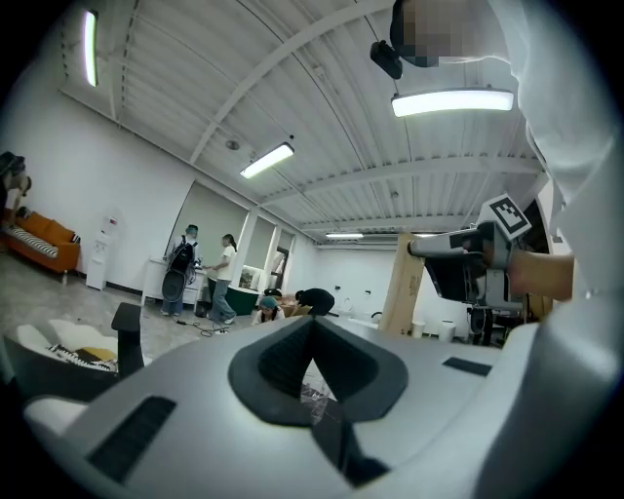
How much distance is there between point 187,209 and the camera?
247.8 cm

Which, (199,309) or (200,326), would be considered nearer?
(200,326)

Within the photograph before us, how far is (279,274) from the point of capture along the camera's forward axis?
468.9 centimetres

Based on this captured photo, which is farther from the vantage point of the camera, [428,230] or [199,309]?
[428,230]

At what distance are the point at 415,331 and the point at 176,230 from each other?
5.83 metres

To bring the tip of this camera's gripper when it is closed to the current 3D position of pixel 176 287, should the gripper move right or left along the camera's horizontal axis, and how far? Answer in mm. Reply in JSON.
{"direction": "left", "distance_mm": 2006}

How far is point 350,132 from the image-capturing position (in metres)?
1.54

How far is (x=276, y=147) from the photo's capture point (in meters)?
1.66

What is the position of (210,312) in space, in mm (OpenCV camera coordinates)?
(-1796, 1163, 2192)

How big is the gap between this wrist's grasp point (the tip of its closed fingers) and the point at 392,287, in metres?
0.13

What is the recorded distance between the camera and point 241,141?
191.6 centimetres

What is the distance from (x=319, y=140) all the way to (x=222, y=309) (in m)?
3.01

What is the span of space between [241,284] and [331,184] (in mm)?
3297

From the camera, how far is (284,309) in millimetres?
2867

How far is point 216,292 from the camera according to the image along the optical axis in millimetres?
2141

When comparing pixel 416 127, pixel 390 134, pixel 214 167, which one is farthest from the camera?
pixel 214 167

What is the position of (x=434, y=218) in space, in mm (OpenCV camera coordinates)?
(2743, -632, 2698)

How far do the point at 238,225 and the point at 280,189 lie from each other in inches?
55.15

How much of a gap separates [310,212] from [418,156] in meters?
2.86

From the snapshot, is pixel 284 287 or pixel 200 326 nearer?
pixel 200 326

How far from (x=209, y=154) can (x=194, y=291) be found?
102.32 inches

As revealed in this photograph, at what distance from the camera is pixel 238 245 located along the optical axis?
3423 millimetres

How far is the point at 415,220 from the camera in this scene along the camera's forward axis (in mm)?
2930

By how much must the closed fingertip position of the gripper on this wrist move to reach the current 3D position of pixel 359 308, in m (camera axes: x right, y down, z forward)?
(1.453, 1.822, 4.069)

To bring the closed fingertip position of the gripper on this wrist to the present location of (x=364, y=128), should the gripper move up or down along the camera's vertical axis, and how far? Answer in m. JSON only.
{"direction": "up", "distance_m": 1.499}

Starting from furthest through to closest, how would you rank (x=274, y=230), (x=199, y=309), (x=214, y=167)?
(x=274, y=230) > (x=214, y=167) > (x=199, y=309)

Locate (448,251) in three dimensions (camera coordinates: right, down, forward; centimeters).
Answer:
(17.8, 0.6, 15.2)
